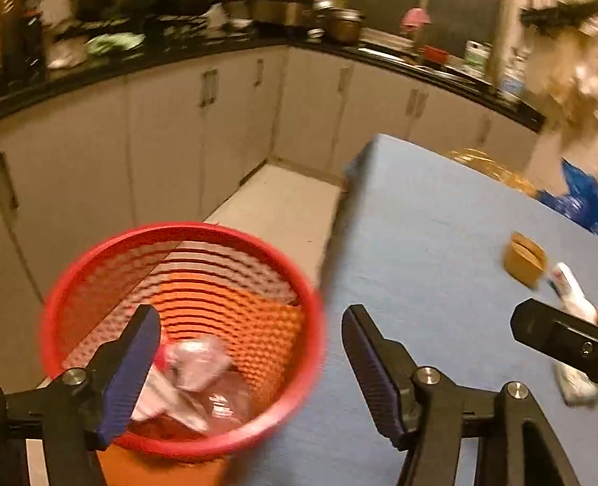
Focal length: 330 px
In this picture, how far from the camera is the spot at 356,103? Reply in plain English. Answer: About 159.6 centimeters.
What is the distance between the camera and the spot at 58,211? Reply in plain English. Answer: 59.6 centimeters, roughly.
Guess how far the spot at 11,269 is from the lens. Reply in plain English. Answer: 50.1 centimeters from the camera.
